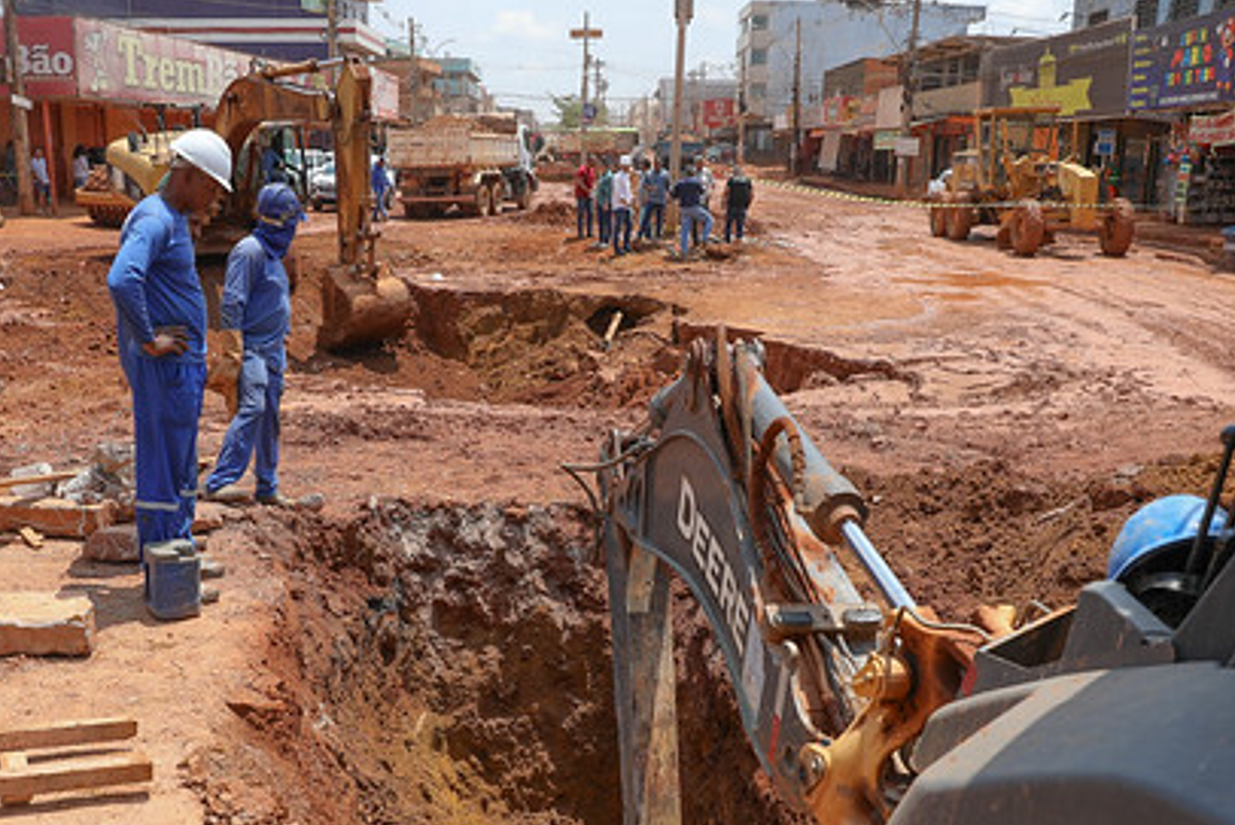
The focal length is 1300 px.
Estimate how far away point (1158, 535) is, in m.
2.475
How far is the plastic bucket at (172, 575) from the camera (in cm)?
621.9
